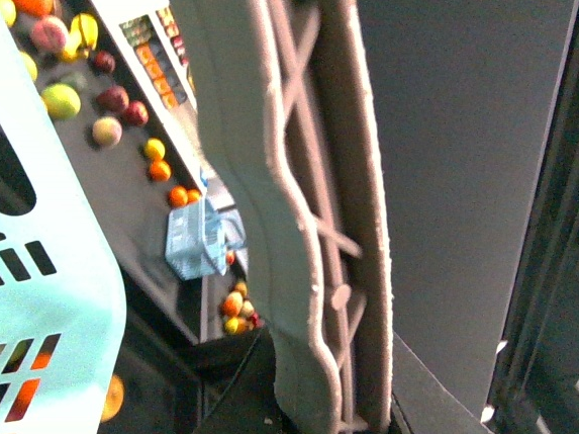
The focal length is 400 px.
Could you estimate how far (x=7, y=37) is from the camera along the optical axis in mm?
192

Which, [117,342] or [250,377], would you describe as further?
[117,342]

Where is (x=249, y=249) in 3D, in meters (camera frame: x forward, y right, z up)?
(0.068, -0.007, -0.005)

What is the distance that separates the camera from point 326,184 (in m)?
0.066

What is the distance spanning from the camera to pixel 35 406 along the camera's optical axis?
0.216 m

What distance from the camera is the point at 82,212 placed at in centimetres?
23.7

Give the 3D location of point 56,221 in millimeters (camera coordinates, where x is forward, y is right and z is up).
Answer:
(238, -140, -2)

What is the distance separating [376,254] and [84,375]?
8.79 inches

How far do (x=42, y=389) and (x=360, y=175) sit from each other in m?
0.241

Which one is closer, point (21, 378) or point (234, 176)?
point (234, 176)

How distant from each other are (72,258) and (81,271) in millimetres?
10

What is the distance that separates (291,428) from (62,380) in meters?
0.209

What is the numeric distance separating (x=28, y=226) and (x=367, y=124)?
24.5cm

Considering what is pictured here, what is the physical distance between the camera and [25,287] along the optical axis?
258 mm

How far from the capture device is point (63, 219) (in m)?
0.237

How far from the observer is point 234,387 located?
0.069m

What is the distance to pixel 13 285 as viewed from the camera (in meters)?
0.257

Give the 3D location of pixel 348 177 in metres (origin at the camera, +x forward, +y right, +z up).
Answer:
(0.066, 0.009, 0.006)

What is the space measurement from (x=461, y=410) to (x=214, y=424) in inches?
1.55

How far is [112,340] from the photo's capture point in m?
0.242

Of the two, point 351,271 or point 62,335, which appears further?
point 62,335
